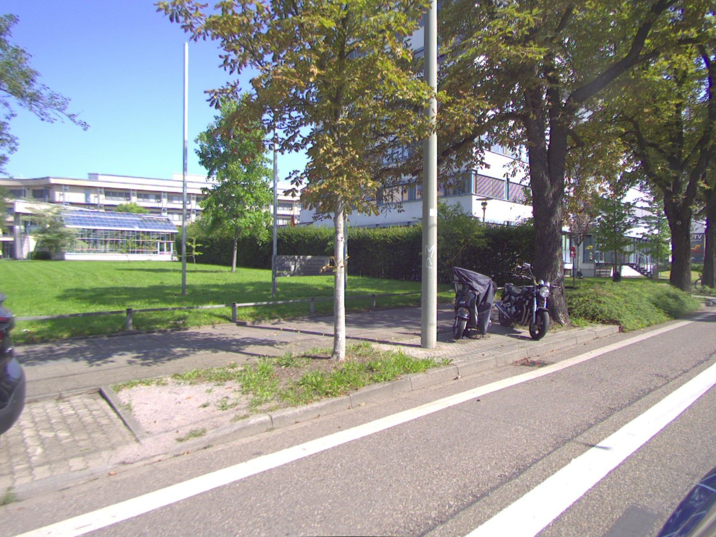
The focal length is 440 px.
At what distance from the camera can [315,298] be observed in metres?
13.4

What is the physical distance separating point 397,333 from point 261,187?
20554 millimetres

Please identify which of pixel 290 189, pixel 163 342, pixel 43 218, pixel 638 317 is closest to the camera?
pixel 290 189

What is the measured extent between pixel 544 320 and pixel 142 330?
763cm

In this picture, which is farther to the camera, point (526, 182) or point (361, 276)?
point (361, 276)

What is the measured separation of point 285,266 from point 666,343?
10.3 m

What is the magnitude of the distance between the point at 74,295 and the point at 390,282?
13397mm

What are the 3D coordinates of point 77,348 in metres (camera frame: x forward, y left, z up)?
(6.81, 4.32, -1.18)

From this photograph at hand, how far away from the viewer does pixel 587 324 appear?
33.4ft

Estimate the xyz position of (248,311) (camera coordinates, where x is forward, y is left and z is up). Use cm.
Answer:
(1031, 255, -97)

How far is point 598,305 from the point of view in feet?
37.0

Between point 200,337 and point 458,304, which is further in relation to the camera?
point 458,304

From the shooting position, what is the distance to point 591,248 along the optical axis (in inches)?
1542

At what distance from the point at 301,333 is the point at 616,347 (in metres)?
5.79

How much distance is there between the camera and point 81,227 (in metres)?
51.8

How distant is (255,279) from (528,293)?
15.7 meters

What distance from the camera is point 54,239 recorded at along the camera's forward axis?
45.9 m

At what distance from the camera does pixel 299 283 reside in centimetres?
1943

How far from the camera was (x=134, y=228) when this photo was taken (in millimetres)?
55908

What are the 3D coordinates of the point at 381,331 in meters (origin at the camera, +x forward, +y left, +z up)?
(9.01, -0.47, -1.23)

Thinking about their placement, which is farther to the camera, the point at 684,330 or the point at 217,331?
the point at 684,330

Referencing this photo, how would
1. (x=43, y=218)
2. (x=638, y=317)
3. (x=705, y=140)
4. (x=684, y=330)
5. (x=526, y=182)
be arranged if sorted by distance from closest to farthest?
(x=684, y=330)
(x=638, y=317)
(x=526, y=182)
(x=705, y=140)
(x=43, y=218)

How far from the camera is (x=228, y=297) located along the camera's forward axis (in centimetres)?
1365
